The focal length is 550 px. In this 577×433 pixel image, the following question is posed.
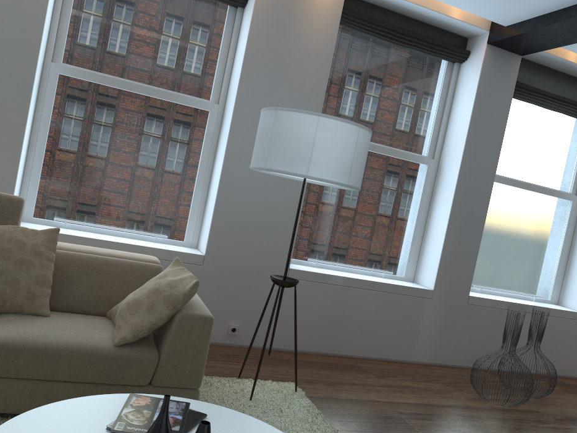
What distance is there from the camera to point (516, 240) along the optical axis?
5544mm

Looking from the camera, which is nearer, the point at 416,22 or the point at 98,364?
the point at 98,364

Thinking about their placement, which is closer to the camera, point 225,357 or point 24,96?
point 24,96

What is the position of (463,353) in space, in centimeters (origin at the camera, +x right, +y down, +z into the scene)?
(162, 127, 506)

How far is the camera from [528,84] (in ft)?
17.4

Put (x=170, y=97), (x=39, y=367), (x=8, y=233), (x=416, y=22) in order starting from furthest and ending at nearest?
(x=416, y=22), (x=170, y=97), (x=8, y=233), (x=39, y=367)

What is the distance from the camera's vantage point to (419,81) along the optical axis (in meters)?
5.03

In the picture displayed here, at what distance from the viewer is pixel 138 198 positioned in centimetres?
427

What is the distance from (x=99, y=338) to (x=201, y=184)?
1973 millimetres

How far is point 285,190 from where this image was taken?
4.31m

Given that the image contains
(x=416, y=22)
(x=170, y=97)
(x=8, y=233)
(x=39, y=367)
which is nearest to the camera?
(x=39, y=367)

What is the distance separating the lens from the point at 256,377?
3.25 metres

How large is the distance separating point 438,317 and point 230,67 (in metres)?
2.83

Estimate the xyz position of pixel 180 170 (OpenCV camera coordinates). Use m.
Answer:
(-0.85, -0.37, 4.35)

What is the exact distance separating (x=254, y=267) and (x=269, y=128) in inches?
57.4

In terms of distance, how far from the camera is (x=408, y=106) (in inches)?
198

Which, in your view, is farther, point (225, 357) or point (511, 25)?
point (511, 25)

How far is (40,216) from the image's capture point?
4052mm

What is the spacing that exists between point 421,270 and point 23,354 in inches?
142

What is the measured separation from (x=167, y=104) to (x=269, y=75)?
83 centimetres

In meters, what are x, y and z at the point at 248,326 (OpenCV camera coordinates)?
(-0.32, 0.87, 4.32)

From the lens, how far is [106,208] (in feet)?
13.8

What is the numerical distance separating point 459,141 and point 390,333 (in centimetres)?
182
